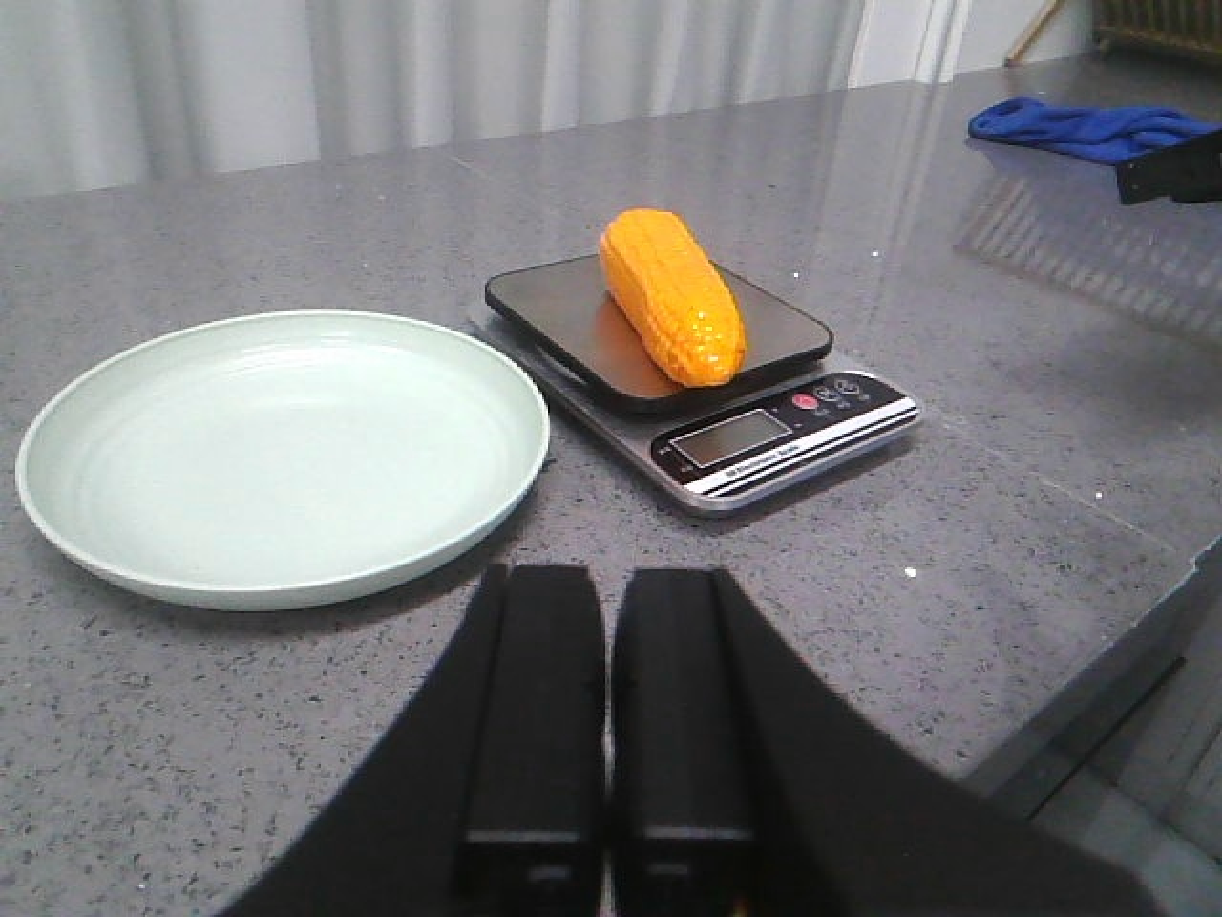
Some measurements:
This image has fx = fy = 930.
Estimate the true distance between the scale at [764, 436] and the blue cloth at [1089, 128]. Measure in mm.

approx 739 millimetres

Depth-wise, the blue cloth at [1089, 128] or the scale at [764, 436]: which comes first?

The scale is closest.

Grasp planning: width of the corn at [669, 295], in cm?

4.7 centimetres or so.

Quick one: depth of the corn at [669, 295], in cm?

41.6 centimetres from the camera.

